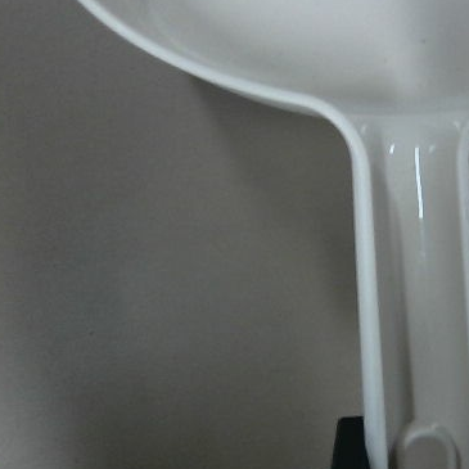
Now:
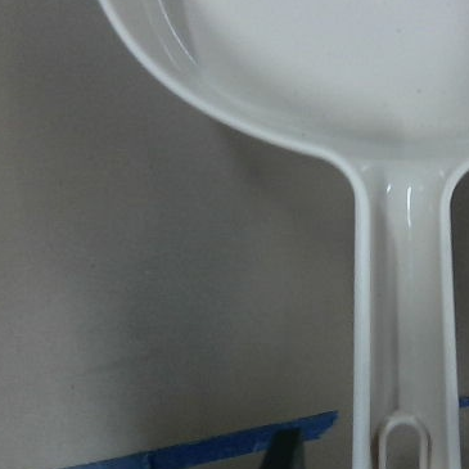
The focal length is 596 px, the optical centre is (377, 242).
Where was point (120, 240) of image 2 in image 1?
[114, 303]
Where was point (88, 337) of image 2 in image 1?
[84, 407]
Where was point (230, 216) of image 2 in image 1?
[229, 271]
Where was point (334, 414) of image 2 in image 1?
hidden
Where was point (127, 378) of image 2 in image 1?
[129, 447]
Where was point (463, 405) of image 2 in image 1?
out of view
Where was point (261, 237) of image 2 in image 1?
[263, 290]
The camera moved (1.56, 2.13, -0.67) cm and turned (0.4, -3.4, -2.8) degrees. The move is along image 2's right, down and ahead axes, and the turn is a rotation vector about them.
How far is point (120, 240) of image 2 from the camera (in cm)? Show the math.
Same point in image 1: (114, 303)
Lens distortion: small
With the camera's turn undone = (114, 303) rotated by (-0.4, 3.4, 2.8) degrees = (152, 294)
Parallax in y = 294 - 240 = 54 px
Pixels from centre = 294 - 242 = 52 px
Depth = (focal length * move down - pixels from centre * move ahead) / parallax = (596 * 2.13 - 52 * (-0.67)) / 54 = (1269.48 - (-34.84)) / 54 = 1304.32 / 54 = 24.2 cm
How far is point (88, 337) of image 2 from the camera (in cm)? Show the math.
Same point in image 1: (84, 407)
Lens distortion: small
With the camera's turn undone = (84, 407) rotated by (-0.4, 3.4, 2.8) degrees = (119, 394)
Parallax in y = 394 - 337 = 57 px
Pixels from centre = 394 - 242 = 152 px
Depth = (focal length * move down - pixels from centre * move ahead) / parallax = (596 * 2.13 - 152 * (-0.67)) / 57 = (1269.48 - (-101.84)) / 57 = 1371.32 / 57 = 24.1 cm
